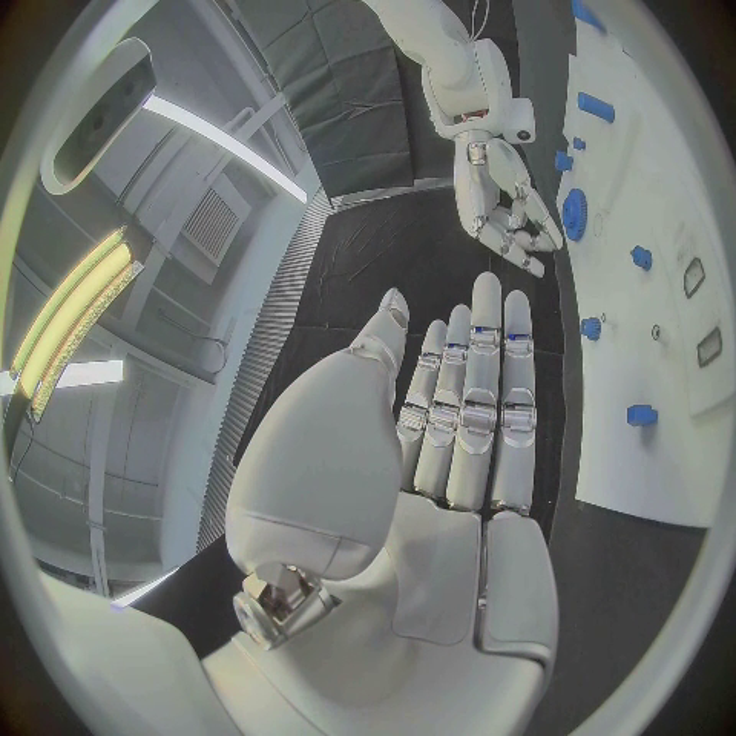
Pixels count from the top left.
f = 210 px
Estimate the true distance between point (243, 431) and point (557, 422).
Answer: Around 151.3 centimetres.
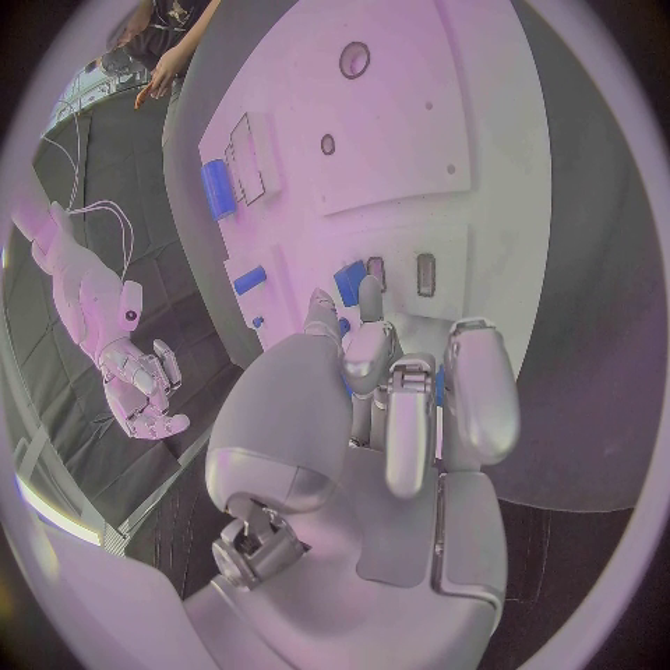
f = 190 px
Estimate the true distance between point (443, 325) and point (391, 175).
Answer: Around 8.6 centimetres.
